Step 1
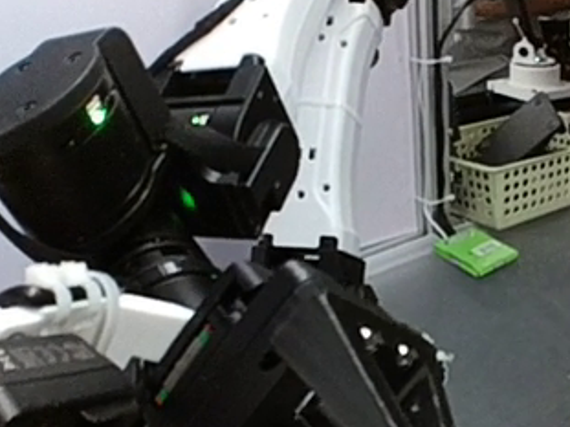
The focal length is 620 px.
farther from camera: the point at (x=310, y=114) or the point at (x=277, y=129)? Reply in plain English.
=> Comparing the point at (x=277, y=129) and the point at (x=310, y=114), the more distant object is the point at (x=310, y=114).
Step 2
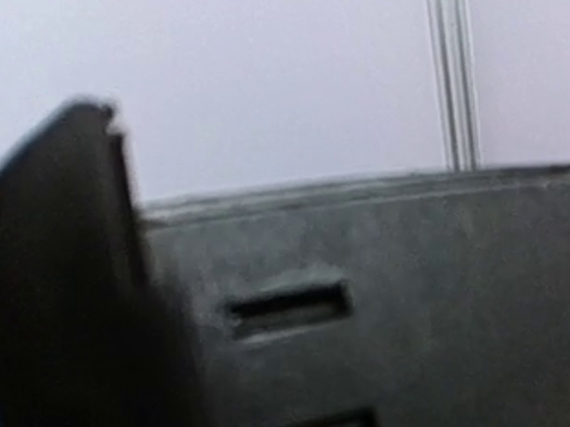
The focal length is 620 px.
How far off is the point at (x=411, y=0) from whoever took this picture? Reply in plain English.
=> The distance between the lens and the point at (x=411, y=0) is 67.2 cm.
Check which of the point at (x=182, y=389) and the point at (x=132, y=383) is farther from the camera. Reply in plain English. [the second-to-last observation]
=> Between the point at (x=182, y=389) and the point at (x=132, y=383), the object deeper in the scene is the point at (x=182, y=389).
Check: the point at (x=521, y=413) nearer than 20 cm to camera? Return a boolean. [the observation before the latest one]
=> false
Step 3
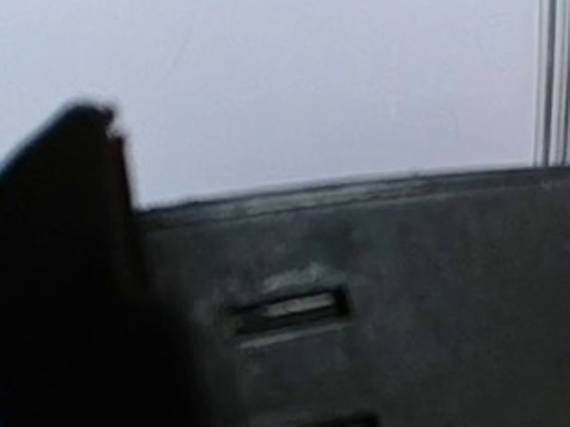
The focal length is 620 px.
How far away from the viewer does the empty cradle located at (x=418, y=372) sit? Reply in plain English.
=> Measured from the camera, the empty cradle located at (x=418, y=372) is 4.5 cm away.
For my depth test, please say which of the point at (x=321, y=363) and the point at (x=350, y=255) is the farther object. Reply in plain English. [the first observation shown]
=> Of the point at (x=321, y=363) and the point at (x=350, y=255), the more distant from the viewpoint is the point at (x=350, y=255).
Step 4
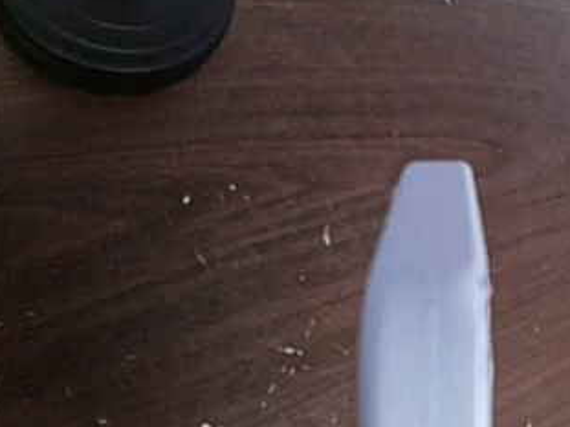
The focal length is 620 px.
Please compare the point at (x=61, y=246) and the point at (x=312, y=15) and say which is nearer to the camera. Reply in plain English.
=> Between the point at (x=312, y=15) and the point at (x=61, y=246), the nearer to the camera turns out to be the point at (x=61, y=246).
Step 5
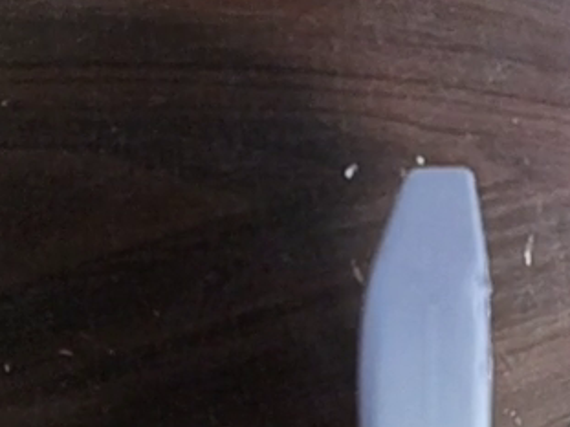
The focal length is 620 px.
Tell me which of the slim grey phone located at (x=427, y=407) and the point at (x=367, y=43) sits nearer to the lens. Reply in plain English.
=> Comparing the slim grey phone located at (x=427, y=407) with the point at (x=367, y=43), the nearer to the camera is the slim grey phone located at (x=427, y=407).
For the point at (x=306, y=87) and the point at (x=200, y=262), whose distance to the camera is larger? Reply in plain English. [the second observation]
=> Between the point at (x=306, y=87) and the point at (x=200, y=262), the greater distance from the camera belongs to the point at (x=306, y=87).
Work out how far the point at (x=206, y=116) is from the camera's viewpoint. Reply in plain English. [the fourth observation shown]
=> The distance from the camera to the point at (x=206, y=116) is 26.8 cm.
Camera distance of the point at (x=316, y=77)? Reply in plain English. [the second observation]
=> The photo places the point at (x=316, y=77) at a depth of 61.2 cm.
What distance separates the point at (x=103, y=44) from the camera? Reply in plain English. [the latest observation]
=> Measured from the camera, the point at (x=103, y=44) is 12.4 cm away.
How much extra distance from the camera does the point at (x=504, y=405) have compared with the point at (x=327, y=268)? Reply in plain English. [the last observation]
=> Taking the point at (x=327, y=268) as the reference, the point at (x=504, y=405) is farther away by 2.5 cm.
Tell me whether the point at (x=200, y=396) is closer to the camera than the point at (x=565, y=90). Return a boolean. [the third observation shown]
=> true
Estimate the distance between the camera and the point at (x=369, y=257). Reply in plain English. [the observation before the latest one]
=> The point at (x=369, y=257) is at a depth of 28.7 cm.
